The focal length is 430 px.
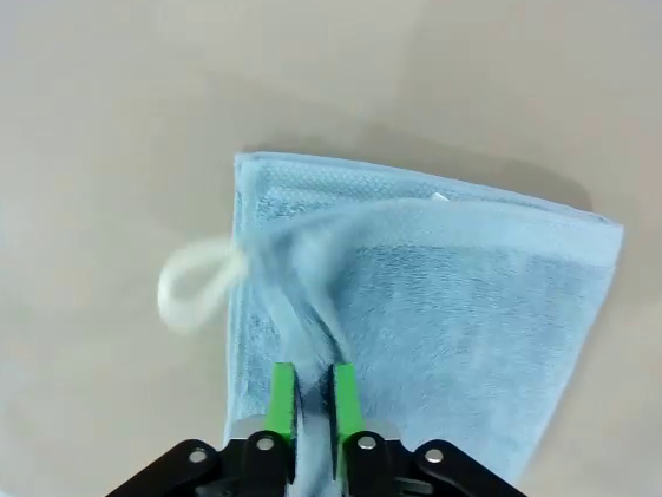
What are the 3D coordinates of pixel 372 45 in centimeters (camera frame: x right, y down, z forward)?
(1.7, -8.2, 16.0)

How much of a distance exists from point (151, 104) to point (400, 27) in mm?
113

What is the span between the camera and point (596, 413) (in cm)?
21.3

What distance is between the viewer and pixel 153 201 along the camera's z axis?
0.620 ft

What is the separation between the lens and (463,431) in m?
0.196

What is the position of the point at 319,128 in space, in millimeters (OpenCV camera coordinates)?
(-5, -50, 173)

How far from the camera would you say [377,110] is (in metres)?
0.169

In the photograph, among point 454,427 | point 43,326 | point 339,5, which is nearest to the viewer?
point 339,5

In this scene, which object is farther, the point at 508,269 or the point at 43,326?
the point at 43,326

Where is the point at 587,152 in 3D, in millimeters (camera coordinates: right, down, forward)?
(116, -44, 166)

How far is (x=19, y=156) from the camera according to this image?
186 mm

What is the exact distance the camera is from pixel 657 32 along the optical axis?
0.465ft

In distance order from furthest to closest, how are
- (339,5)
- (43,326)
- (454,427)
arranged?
(43,326) > (454,427) > (339,5)

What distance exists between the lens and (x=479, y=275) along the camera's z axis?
16.6cm

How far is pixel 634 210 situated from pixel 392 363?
140mm

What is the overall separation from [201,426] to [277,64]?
0.670 ft

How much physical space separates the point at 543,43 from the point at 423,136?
0.228ft

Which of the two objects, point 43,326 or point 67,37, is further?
point 43,326

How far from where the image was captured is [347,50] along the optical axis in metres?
0.161

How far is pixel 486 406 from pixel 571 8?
0.190 m

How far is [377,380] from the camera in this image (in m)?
0.185

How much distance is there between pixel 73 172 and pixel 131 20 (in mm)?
81

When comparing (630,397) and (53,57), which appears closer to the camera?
(53,57)
